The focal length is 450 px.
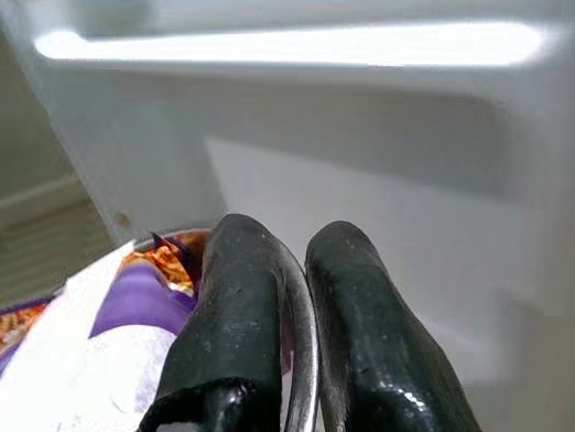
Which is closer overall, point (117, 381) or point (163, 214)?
point (117, 381)

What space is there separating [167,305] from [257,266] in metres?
0.072

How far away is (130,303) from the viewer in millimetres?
133

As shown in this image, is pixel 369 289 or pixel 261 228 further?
pixel 261 228

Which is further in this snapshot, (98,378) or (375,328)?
(98,378)

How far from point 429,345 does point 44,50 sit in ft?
1.018

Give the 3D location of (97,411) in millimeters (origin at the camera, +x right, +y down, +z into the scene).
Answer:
(-47, 49, 107)

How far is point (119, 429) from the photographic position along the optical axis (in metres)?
0.102

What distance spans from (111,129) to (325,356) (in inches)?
12.20

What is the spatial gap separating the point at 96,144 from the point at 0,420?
254 mm

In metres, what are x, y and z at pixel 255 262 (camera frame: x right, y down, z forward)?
(-0.006, 0.008, 0.075)

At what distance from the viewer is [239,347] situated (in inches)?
2.24

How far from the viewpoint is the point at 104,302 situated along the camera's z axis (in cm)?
14.0

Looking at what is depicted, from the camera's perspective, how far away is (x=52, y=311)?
15.3 centimetres

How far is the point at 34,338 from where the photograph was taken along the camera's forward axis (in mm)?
145

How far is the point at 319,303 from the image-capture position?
7.6cm

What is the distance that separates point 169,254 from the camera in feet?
0.500
